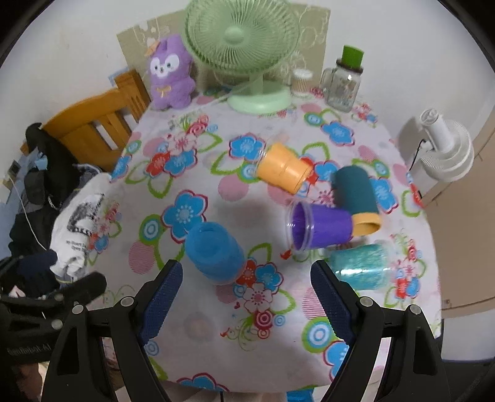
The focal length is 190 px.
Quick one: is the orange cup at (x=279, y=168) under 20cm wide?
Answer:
Yes.
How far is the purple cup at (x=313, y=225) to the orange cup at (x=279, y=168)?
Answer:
10.6cm.
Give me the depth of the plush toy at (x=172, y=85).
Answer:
39.7cm.
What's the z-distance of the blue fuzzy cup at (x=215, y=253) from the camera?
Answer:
19.8cm.
